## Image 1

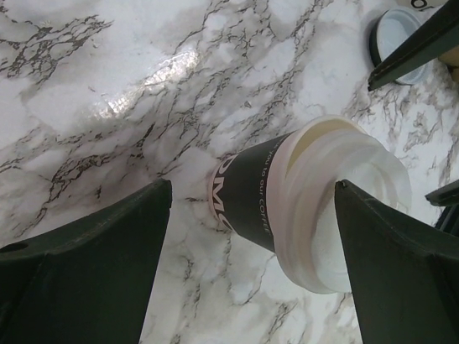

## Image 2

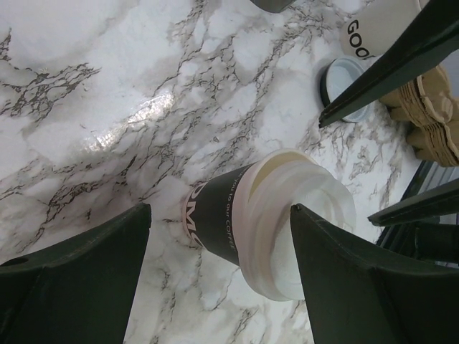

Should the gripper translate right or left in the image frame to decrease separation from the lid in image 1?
right
